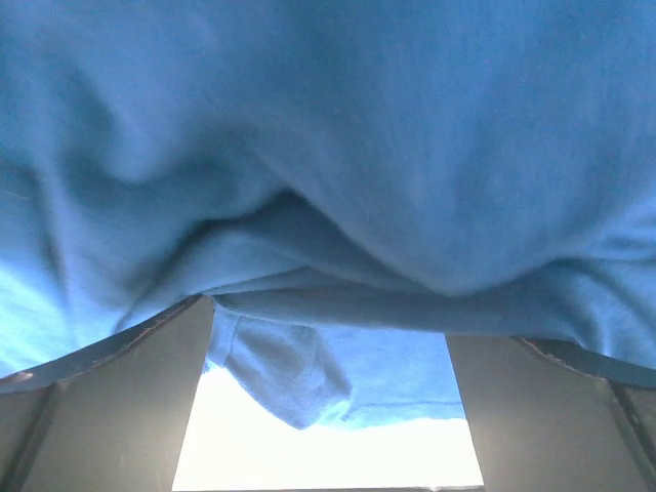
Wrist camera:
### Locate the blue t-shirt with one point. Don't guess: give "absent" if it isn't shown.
column 328, row 123

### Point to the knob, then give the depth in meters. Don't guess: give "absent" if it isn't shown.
absent

